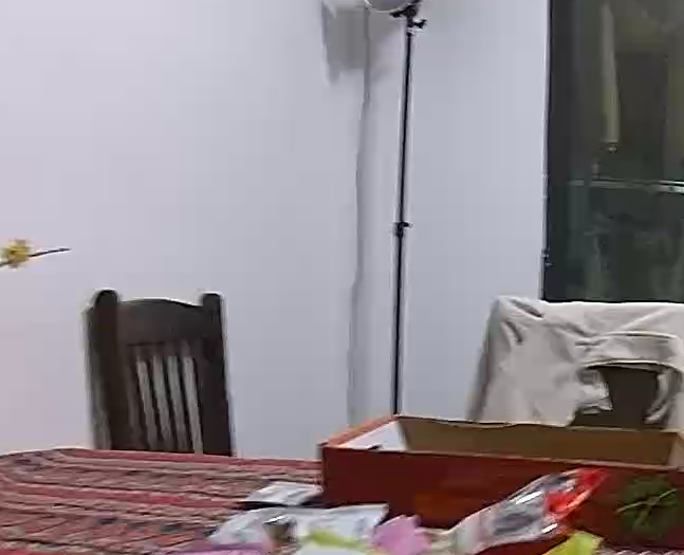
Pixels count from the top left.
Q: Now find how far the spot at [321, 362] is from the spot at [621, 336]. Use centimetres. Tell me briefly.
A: Around 82 centimetres.
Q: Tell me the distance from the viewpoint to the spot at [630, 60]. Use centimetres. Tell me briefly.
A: 224 centimetres or so.
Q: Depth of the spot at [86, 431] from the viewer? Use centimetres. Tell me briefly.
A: That's 116 centimetres.
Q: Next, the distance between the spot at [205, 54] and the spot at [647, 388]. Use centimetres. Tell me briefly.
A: My estimate is 109 centimetres.
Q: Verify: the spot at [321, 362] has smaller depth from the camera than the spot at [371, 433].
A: no
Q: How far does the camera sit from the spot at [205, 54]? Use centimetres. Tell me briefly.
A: About 153 centimetres.
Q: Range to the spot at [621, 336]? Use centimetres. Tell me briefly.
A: Roughly 146 centimetres from the viewpoint.
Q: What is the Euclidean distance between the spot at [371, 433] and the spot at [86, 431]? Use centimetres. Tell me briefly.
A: Somewhere around 57 centimetres.
